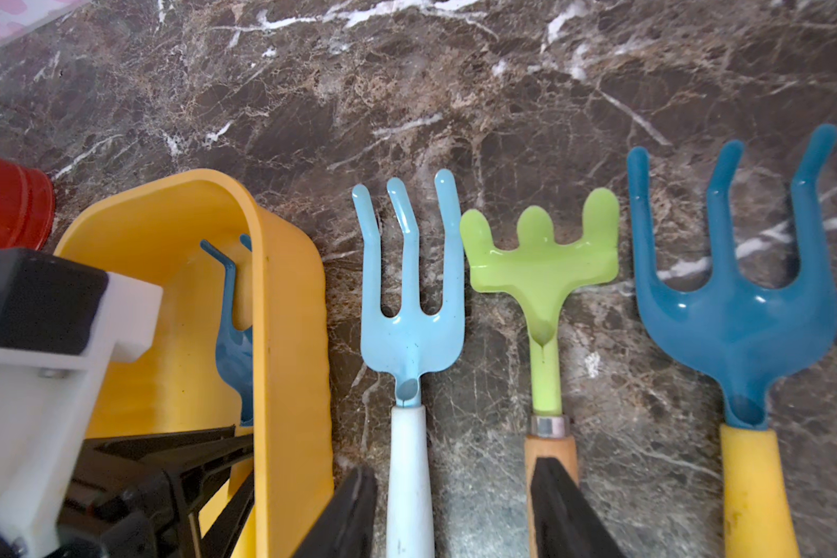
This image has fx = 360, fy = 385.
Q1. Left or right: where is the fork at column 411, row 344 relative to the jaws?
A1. Left

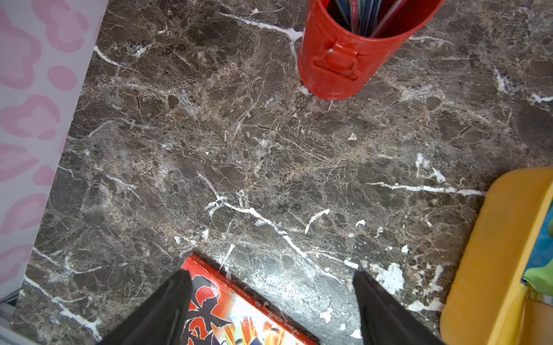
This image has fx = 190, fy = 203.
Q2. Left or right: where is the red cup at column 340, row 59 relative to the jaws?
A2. Right

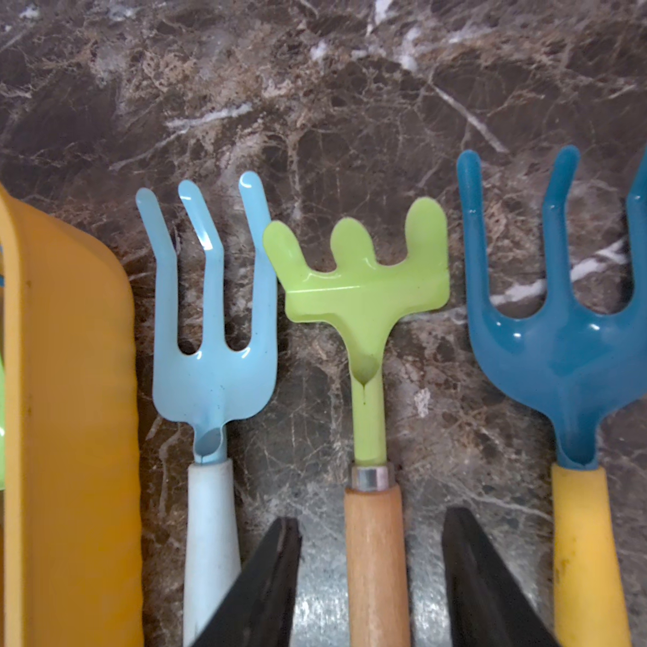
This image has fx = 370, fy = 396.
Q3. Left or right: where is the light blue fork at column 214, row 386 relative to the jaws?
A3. Left

